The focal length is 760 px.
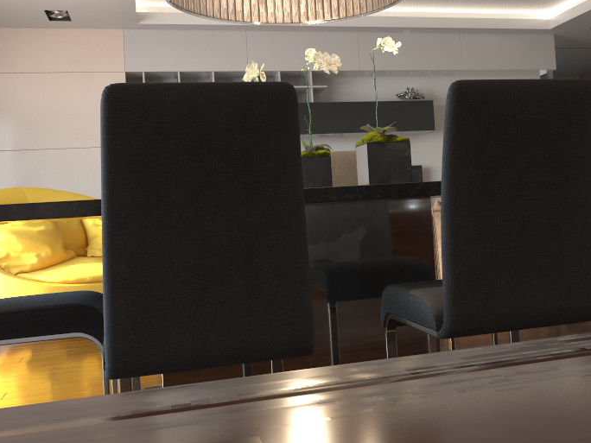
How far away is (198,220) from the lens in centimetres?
153

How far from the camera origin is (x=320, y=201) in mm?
1992

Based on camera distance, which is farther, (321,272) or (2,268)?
(2,268)

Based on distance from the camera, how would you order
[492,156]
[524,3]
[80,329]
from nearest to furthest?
[492,156] < [80,329] < [524,3]

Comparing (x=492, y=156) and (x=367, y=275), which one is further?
(x=367, y=275)

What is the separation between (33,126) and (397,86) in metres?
3.64

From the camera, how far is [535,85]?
5.30ft

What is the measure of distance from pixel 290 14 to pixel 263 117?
1.36m

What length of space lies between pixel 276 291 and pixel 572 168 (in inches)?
28.5

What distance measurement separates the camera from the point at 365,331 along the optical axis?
8.17ft

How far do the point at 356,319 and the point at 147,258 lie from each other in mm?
1101

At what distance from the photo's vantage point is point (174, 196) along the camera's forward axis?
1.52 meters

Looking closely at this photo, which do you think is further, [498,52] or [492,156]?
[498,52]

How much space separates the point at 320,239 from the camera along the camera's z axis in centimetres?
246

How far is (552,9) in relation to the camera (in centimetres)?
776

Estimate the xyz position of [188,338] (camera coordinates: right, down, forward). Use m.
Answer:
(-0.20, 0.23, 1.54)

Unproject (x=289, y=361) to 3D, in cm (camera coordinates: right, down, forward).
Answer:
(-2, 44, 245)

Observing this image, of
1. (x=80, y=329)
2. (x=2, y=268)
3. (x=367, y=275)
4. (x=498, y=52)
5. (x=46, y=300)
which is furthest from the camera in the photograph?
(x=498, y=52)

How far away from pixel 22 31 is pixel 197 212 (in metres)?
6.30

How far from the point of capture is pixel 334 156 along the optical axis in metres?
3.47

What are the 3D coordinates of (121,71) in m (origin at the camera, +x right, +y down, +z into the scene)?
(-1.61, -1.41, 7.31)

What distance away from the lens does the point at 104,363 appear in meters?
1.58

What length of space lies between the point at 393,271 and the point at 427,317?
0.76 m
